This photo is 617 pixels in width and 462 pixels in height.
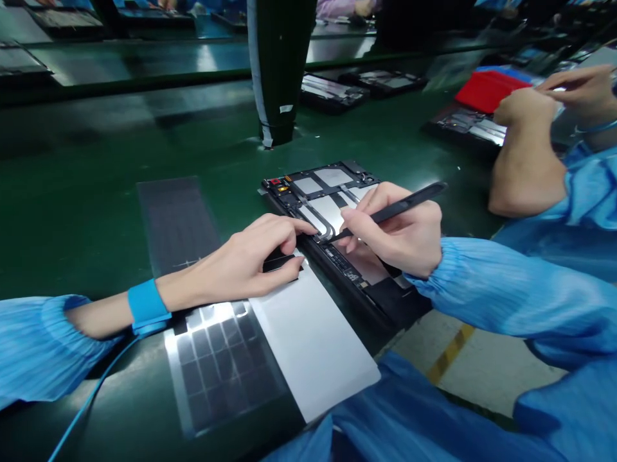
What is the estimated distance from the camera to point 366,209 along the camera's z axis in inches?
6.45

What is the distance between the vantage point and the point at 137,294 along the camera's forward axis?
13.8cm

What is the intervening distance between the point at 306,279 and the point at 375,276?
67mm

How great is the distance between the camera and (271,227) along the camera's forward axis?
154mm

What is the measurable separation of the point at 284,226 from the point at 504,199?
1.082 ft

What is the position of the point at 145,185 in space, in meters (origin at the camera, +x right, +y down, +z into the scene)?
(-0.210, -0.078, 0.237)

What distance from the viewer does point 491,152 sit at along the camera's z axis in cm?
42.0

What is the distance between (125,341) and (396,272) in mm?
250

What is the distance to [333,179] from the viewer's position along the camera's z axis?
274mm

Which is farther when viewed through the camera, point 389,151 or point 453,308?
point 389,151

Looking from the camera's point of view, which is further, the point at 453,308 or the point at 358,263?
the point at 358,263

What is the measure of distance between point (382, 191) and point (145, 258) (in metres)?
0.236

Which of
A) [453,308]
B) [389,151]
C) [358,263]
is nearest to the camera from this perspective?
[453,308]

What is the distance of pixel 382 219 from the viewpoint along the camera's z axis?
6.25 inches

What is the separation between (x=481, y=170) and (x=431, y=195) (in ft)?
1.202

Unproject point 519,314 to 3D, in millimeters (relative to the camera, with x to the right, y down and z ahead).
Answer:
(157, 84, 166)

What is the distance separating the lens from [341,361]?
6.58 inches

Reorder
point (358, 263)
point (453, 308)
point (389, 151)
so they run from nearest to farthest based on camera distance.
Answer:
point (453, 308) → point (358, 263) → point (389, 151)

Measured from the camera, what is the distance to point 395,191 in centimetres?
15.3

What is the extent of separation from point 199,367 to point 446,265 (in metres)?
0.222

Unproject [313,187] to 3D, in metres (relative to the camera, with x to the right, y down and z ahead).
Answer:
(0.005, -0.074, 0.258)

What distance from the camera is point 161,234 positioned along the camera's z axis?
0.205 meters
